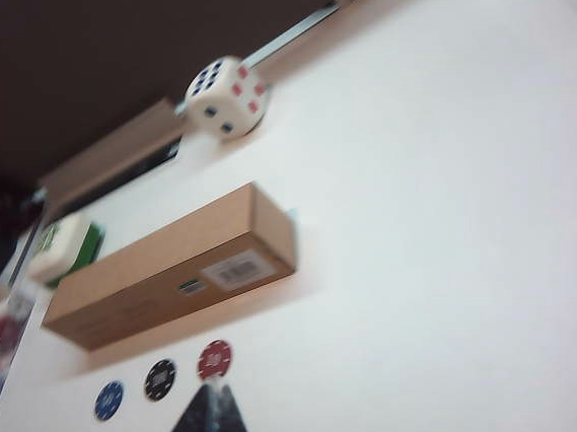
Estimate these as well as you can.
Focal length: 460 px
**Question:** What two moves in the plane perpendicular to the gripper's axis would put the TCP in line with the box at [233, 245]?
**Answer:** left by 1.7 cm / down by 15.1 cm

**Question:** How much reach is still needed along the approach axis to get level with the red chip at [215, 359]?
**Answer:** 21.5 cm

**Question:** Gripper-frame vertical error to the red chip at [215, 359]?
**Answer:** down by 24.7 cm

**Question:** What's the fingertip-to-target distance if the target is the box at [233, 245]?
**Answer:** 29.5 cm

